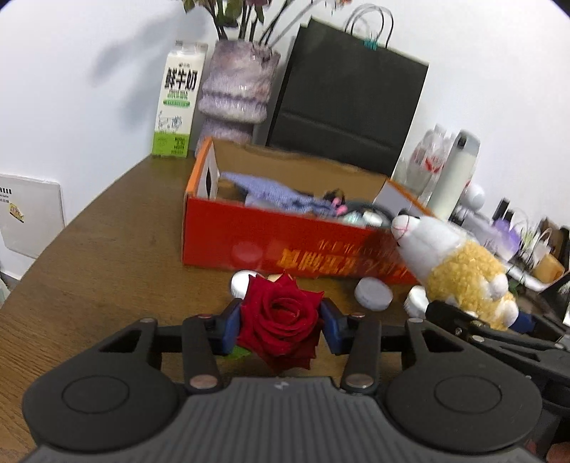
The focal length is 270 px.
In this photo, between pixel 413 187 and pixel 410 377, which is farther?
pixel 413 187

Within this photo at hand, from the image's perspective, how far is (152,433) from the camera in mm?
38

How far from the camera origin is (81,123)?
0.496m

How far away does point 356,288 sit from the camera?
26.9cm

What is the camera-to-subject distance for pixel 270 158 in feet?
1.391

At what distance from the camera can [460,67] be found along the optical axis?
1.569ft

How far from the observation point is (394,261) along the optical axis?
27.5 cm

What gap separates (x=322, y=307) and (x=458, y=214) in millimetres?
734

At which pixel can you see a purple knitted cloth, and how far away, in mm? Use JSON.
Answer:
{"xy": [270, 192], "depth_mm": 292}

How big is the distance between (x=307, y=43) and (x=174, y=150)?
329 mm

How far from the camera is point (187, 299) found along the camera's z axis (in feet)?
0.677

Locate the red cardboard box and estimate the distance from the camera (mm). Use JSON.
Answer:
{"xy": [249, 238], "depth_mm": 227}

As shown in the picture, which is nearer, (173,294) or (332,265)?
(173,294)

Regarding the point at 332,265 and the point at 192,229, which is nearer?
the point at 192,229

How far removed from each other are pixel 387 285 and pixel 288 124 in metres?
0.332

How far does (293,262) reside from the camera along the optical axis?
250mm

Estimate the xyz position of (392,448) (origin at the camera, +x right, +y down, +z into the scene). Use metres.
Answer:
(0.021, 0.040, 0.035)

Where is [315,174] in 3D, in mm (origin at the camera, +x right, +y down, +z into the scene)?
(56, -111, 451)

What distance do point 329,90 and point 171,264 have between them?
406 millimetres
